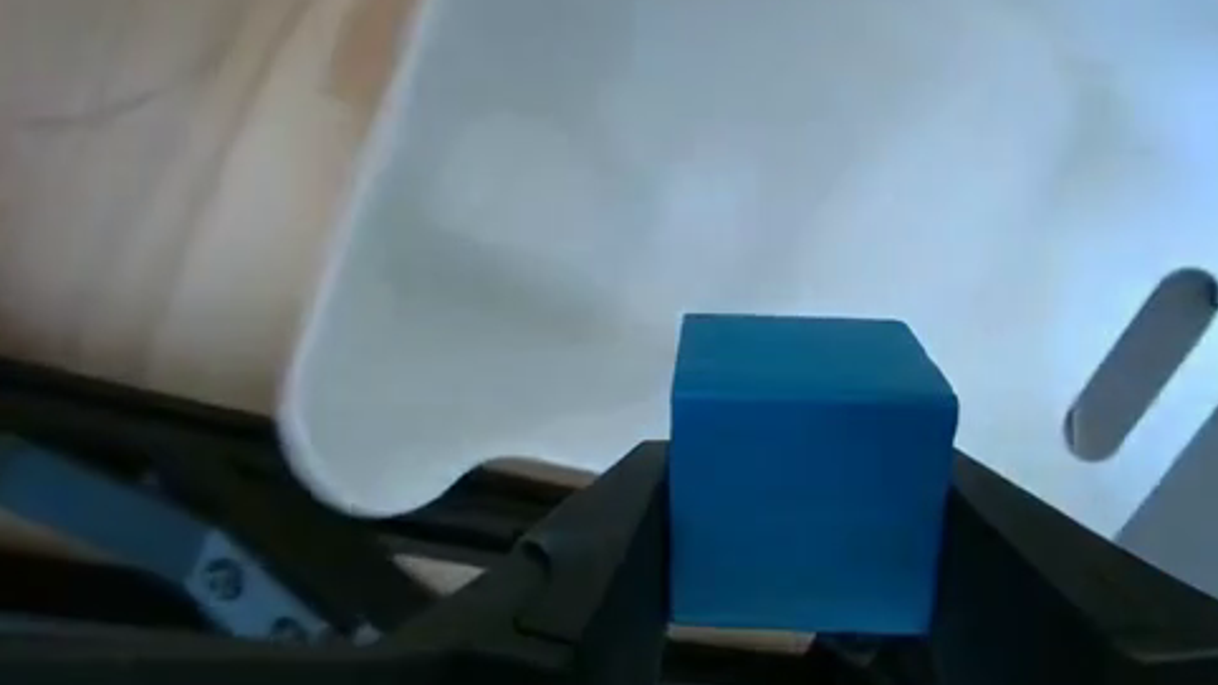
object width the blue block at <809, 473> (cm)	3.1
